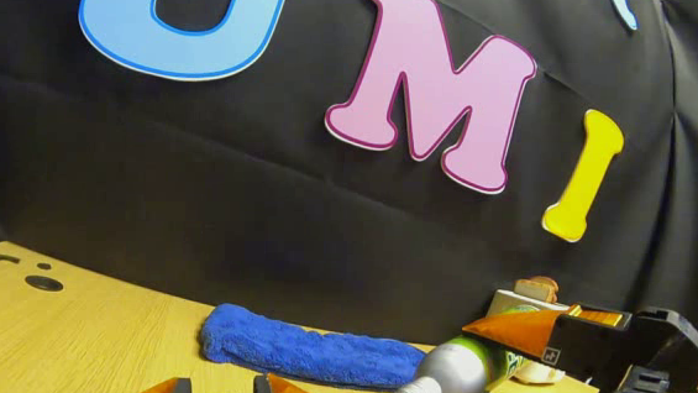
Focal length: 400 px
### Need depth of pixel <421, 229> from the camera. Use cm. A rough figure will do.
69 cm

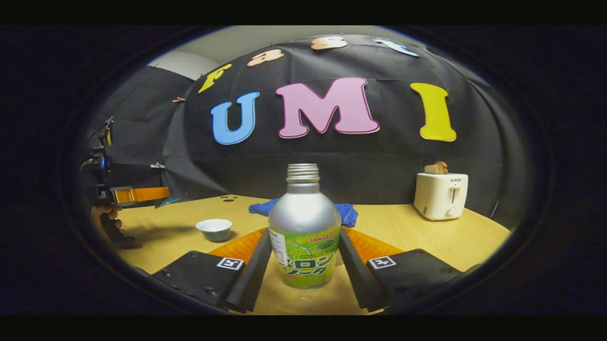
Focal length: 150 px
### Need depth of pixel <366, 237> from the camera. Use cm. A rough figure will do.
12 cm

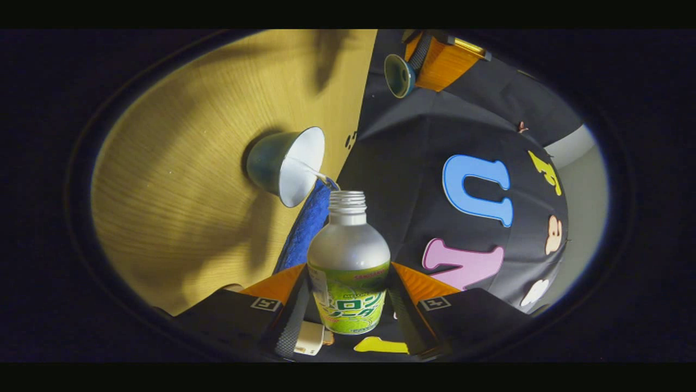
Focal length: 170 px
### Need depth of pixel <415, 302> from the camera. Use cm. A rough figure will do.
7 cm

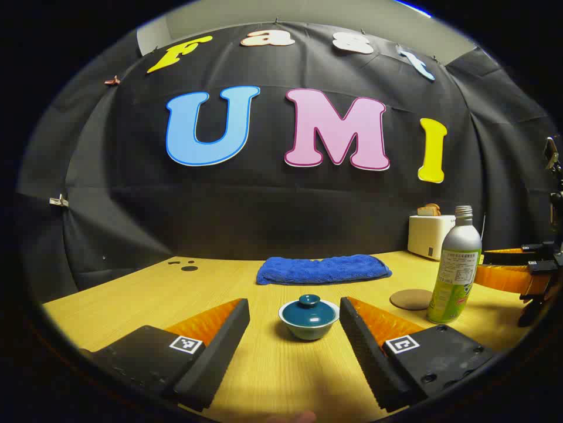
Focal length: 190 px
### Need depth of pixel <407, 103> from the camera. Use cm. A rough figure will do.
57 cm

